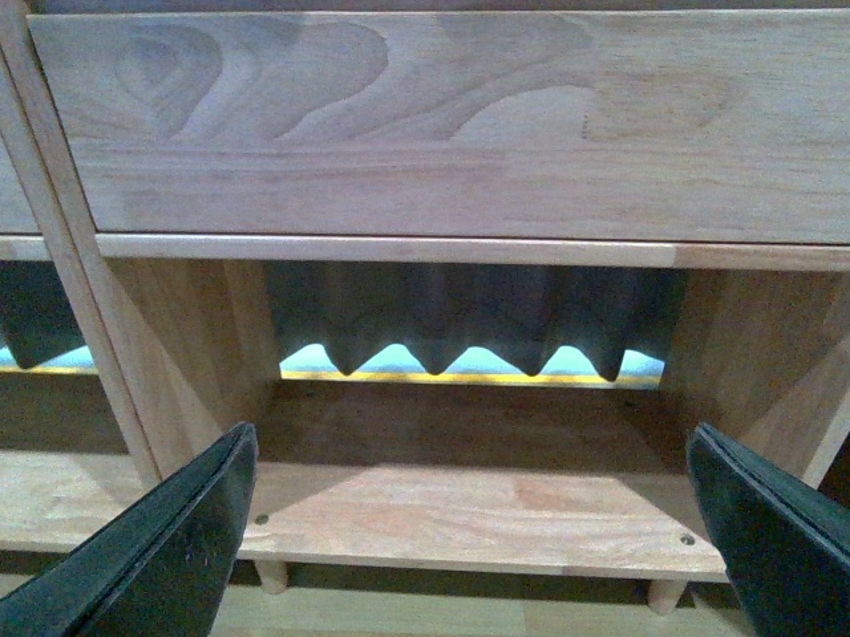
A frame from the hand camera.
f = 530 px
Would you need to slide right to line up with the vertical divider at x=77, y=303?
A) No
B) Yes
A)

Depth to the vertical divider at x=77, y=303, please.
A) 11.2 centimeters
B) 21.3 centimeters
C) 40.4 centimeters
C)

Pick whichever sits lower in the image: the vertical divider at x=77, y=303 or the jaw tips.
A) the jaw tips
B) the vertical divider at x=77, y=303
A)

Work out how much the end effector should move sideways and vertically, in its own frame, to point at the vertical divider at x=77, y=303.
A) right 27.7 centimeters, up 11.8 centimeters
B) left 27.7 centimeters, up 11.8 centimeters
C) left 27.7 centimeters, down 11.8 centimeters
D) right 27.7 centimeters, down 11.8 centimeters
C)

